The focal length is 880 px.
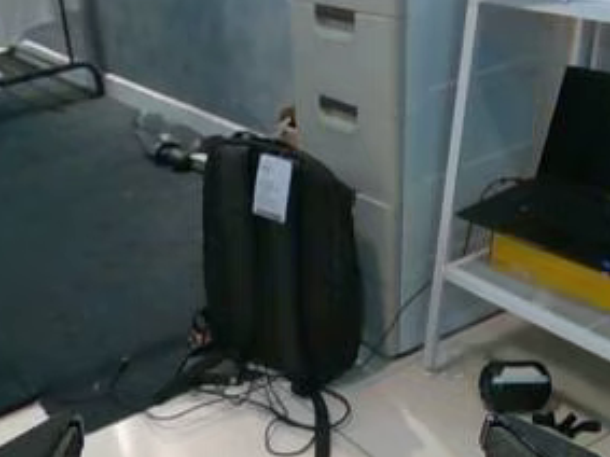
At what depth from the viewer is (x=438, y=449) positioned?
128.0cm

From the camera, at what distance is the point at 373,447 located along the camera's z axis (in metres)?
1.286

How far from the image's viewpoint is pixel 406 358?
1482 millimetres

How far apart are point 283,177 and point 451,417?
1.460 ft

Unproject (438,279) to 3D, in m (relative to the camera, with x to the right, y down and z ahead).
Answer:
(0.200, 0.080, 1.371)

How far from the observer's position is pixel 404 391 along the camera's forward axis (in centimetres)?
140.5

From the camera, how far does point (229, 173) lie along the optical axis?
1.348 metres

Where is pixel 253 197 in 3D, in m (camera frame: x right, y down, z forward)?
(-0.081, -0.046, 1.335)

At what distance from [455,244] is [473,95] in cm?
21.8

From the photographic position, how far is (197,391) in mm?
1410

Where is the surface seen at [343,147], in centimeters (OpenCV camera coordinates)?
(5.6, -12.2, 139.0)

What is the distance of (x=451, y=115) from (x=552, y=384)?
1.469ft

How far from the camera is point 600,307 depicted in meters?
1.216

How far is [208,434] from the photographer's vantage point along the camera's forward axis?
1314 mm

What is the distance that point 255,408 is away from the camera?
1.368m
